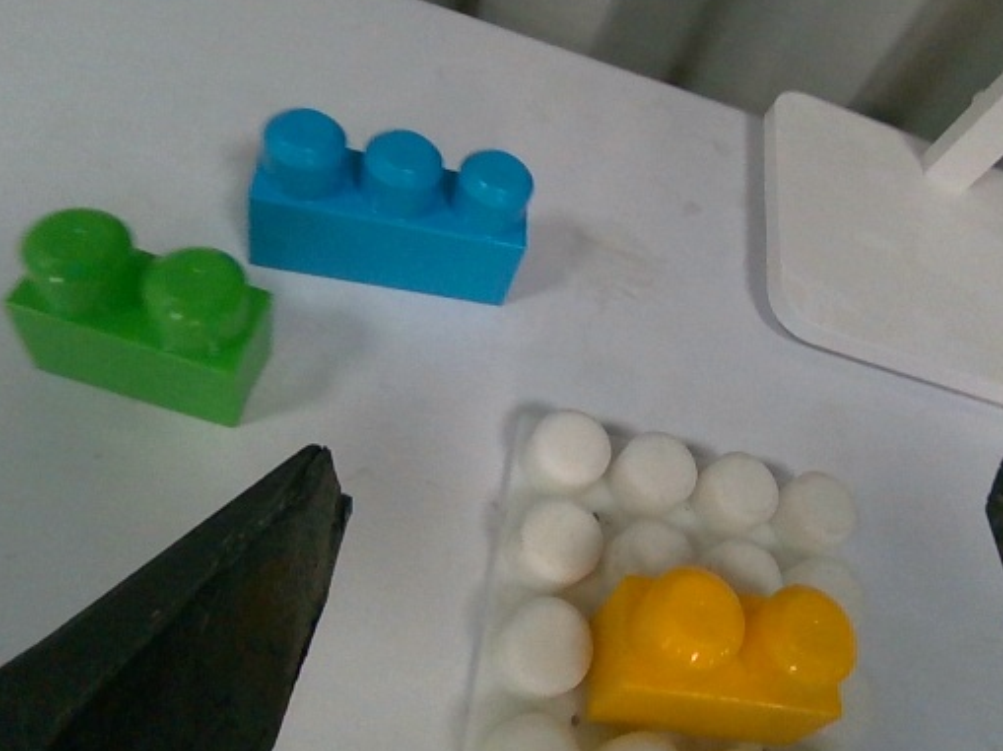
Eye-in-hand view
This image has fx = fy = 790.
Prompt: Any idea how wide the yellow block is?
Options: 173mm | 278mm | 67mm | 108mm
Response: 67mm

Prompt: How much distance separates the camera from the yellow block?
Options: 190mm | 322mm
Response: 190mm

